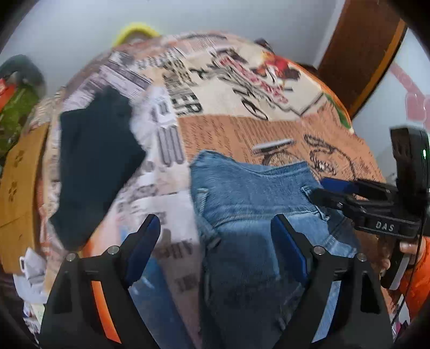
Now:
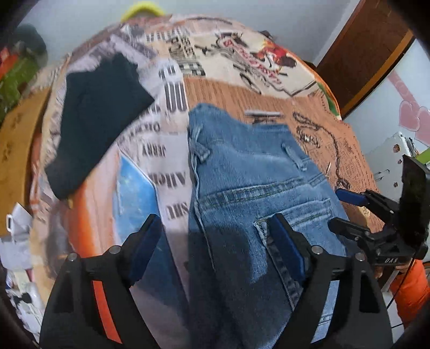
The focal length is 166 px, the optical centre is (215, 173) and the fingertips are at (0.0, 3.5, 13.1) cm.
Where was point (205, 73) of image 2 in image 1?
[202, 107]
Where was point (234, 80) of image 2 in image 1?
[236, 110]
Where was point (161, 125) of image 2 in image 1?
[157, 185]
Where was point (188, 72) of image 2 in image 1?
[182, 109]
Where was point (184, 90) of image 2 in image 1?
[180, 135]
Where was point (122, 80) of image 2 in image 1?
[112, 124]
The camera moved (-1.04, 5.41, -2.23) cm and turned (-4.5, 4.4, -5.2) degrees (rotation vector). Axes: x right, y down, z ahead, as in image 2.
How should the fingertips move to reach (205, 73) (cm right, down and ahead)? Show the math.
Match in image 1: (202, 107)
Lens distortion: too large to triangulate
Depth by eye ≈ 25.5 cm
Right of the camera ≈ -1.7 cm
Down from the camera ≈ -17.7 cm
Offset = (right, down, depth) - fingertips = (-1.7, -17.7, 25.5) - (0.0, 3.5, 13.1) = (-1.7, -21.2, 12.4) cm
Between the fingers? no
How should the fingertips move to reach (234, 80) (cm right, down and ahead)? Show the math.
Match in image 1: (236, 110)
Lens distortion: too large to triangulate
Depth by eye ≈ 28.3 cm
Right of the camera ≈ 3.6 cm
Down from the camera ≈ -17.9 cm
Offset = (right, down, depth) - fingertips = (3.6, -17.9, 28.3) - (0.0, 3.5, 13.1) = (3.6, -21.4, 15.2) cm
Between the fingers? no
